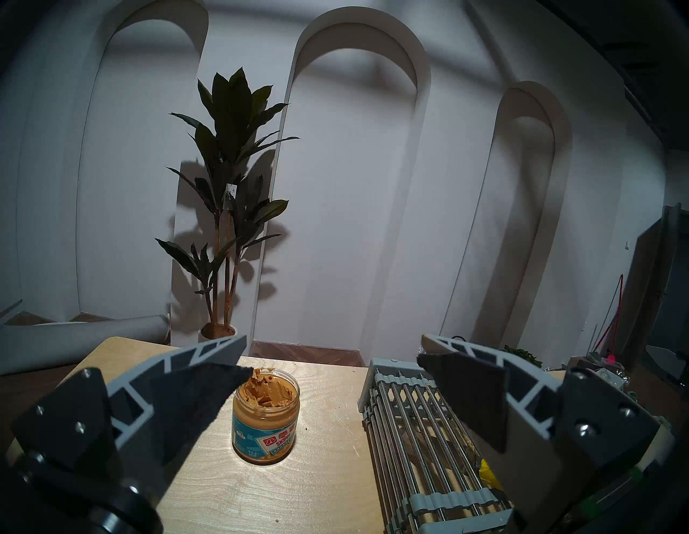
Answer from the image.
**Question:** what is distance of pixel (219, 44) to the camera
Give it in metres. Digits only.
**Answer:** 1.18

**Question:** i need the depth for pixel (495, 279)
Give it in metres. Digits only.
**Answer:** 2.02

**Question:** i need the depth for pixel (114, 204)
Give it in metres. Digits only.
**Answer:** 1.45

